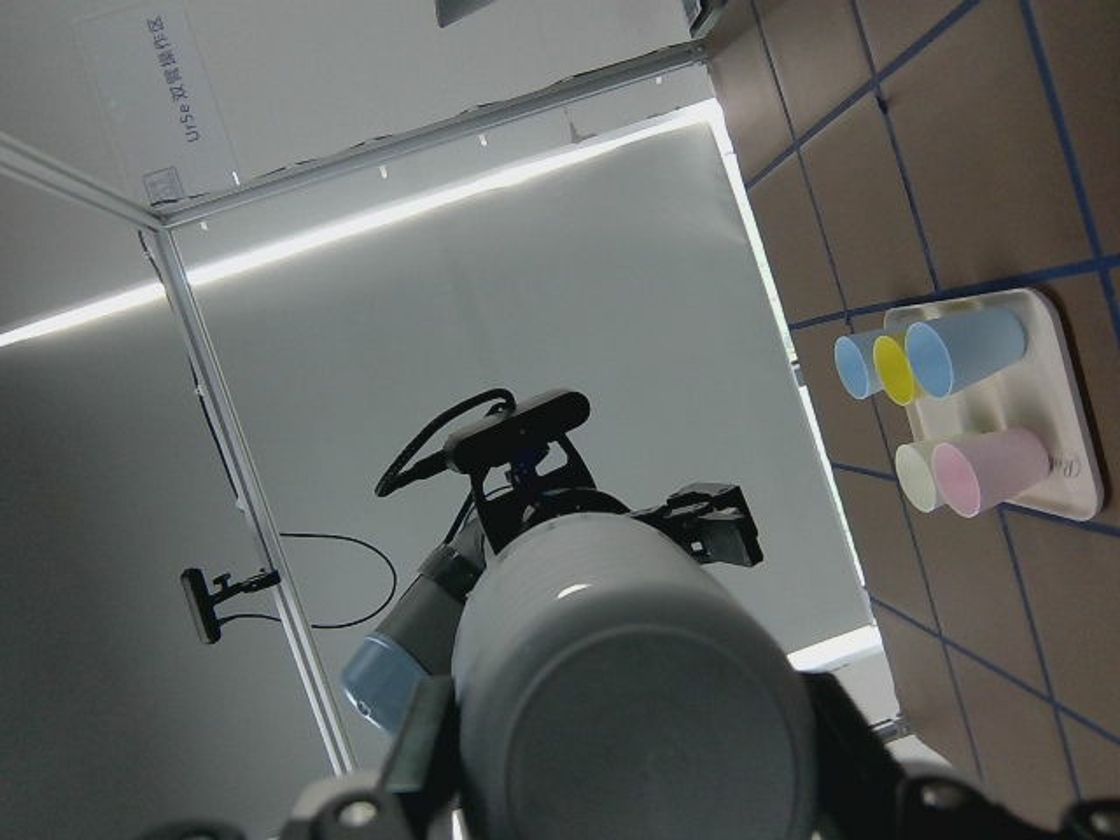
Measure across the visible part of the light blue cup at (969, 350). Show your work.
Actual size ≈ 6.3 cm
Opposite edges: (956, 316), (980, 380)
Apparent size = √((980 − 956)² + (380 − 316)²) = 68 px
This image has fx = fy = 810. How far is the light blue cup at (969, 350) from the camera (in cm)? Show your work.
Depth = focal length × actual size / apparent size = 810 × 6.3 / 68 = 75.0 cm
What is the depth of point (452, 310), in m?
2.503
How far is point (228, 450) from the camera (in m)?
1.307
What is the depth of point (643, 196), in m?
2.508
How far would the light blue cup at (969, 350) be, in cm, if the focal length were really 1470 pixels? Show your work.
Depth = focal length × actual size / apparent size = 1470 × 6.3 / 68 = 136.2 cm
